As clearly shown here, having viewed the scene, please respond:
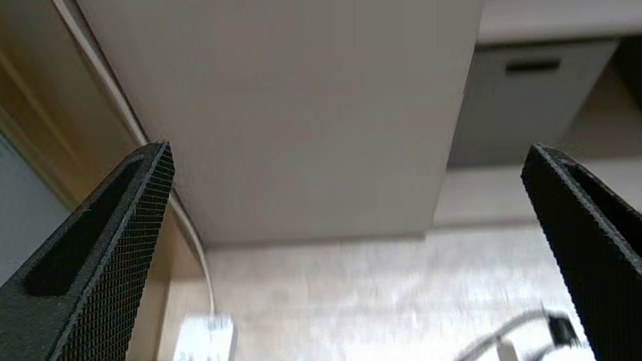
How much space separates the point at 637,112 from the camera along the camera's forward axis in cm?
97.4

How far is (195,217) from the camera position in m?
0.776

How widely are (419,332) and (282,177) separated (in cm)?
35.0

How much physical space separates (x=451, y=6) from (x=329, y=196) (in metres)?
0.345

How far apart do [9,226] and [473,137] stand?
676 millimetres

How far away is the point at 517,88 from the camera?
718 mm

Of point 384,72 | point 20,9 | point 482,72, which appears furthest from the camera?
point 482,72

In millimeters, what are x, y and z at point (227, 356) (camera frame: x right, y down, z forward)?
(-155, 290, 784)

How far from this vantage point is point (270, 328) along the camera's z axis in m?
0.818

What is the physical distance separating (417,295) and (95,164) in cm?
55.2

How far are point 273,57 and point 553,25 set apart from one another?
317mm

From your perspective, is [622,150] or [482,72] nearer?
[482,72]

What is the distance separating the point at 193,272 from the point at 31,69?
485 millimetres

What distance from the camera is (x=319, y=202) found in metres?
0.749

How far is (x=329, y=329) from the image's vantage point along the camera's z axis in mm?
806

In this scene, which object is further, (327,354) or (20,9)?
(327,354)

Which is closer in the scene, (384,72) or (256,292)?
(384,72)

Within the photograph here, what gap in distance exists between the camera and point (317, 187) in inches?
28.18

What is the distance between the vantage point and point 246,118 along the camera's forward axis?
1.941 ft

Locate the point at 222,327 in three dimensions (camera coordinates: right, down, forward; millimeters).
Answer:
(-169, 251, 815)

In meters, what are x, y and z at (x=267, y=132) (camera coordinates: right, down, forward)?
(-0.069, -0.062, 0.615)

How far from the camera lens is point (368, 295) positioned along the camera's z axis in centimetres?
83.2

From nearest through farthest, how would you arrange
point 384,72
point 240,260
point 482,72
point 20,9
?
point 20,9, point 384,72, point 482,72, point 240,260
